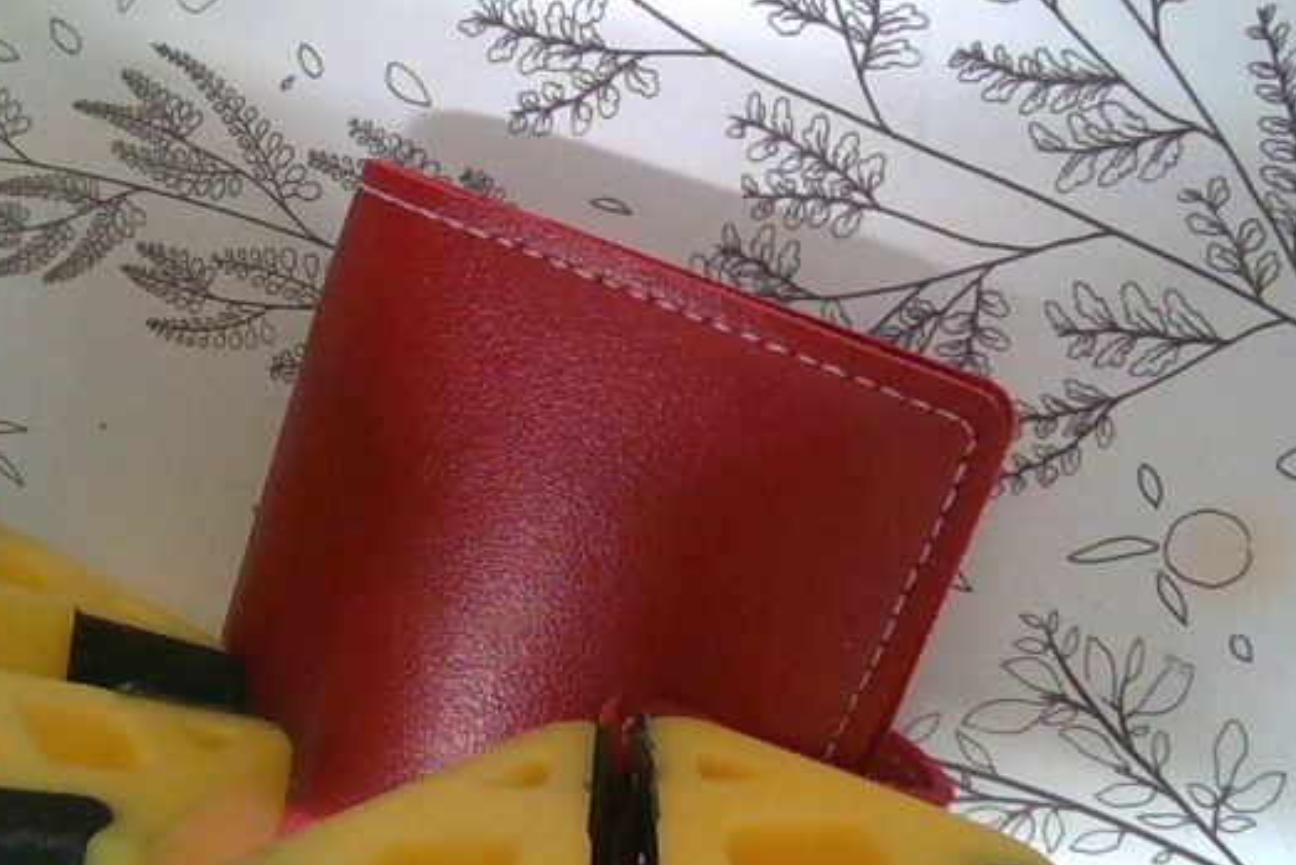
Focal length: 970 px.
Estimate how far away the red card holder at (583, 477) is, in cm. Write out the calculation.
True size ≈ 7.4 cm
Opposite edges: (270, 467), (918, 654)
Size in the image = √((918 - 270)² + (654 - 467)²) = 674 px
Depth = focal length · true size / size in the image = 970 · 7.4 / 674 = 10.6 cm
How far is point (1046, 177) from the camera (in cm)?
10.7
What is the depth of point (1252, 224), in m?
0.104
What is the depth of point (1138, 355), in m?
0.107
